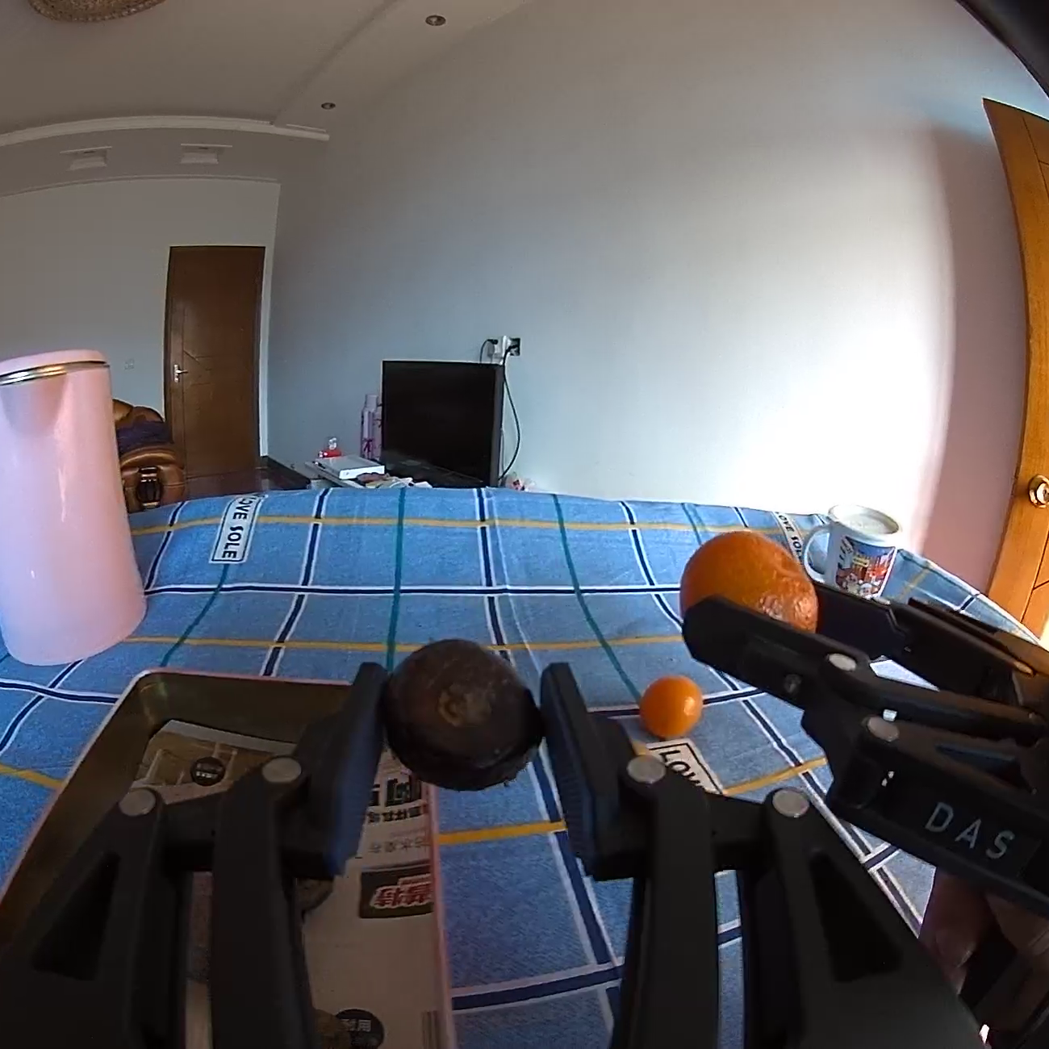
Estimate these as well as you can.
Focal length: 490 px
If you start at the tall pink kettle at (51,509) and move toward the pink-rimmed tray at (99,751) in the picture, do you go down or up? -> Down.
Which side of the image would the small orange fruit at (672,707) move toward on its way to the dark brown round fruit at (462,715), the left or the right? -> Left.
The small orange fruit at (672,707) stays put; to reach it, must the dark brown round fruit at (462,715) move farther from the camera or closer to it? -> Farther.
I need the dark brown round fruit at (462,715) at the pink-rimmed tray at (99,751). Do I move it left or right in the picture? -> Left.
